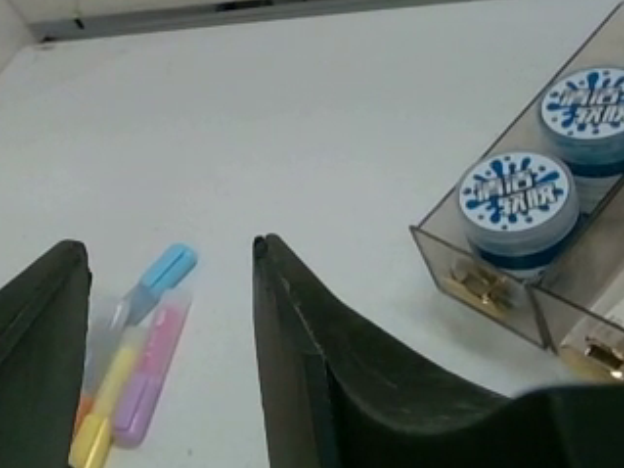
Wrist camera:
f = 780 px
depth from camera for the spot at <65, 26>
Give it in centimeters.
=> 96.1 centimeters
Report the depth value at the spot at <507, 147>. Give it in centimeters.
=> 49.5 centimeters
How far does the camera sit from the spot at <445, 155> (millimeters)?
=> 585 millimeters
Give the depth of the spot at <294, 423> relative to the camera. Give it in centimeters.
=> 8.8 centimeters
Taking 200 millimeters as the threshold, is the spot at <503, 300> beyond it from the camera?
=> Yes
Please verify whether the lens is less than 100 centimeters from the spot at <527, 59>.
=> Yes
